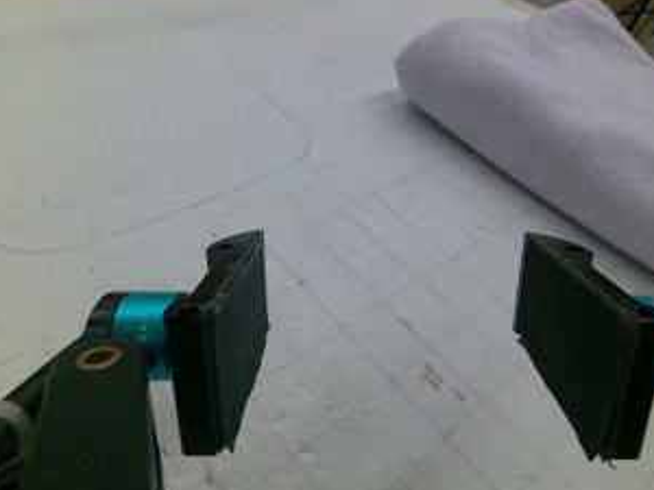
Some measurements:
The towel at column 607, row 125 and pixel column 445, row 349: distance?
The distance of the towel at column 607, row 125 from pixel column 445, row 349 is about 135 millimetres.

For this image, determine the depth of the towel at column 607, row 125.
The towel at column 607, row 125 has a depth from the camera of 210 millimetres.

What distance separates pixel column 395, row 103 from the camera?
Pixel column 395, row 103 is at a depth of 279 millimetres.

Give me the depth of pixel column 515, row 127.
In this image, the depth of pixel column 515, row 127 is roughly 223 millimetres.

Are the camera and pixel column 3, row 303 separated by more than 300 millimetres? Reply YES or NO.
NO

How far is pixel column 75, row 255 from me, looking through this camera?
Looking through the camera, pixel column 75, row 255 is about 168 millimetres away.

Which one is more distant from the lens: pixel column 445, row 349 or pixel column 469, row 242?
Looking at pixel column 445, row 349 and pixel column 469, row 242, the one further back is pixel column 469, row 242.

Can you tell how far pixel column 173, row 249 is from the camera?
In camera coordinates, pixel column 173, row 249 has a depth of 177 millimetres.

